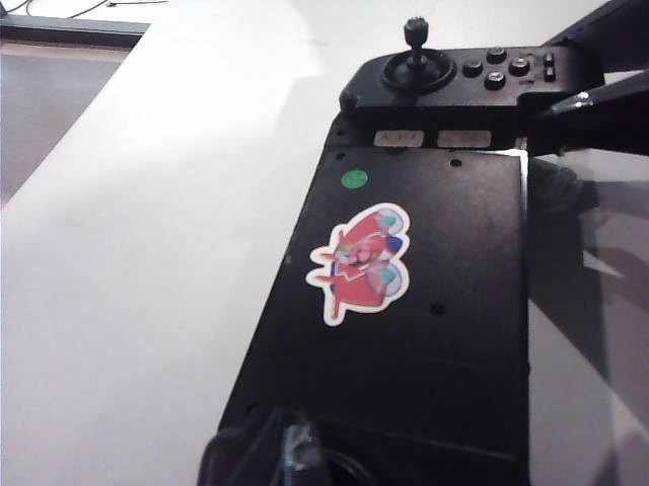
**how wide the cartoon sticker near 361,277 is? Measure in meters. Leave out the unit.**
0.035

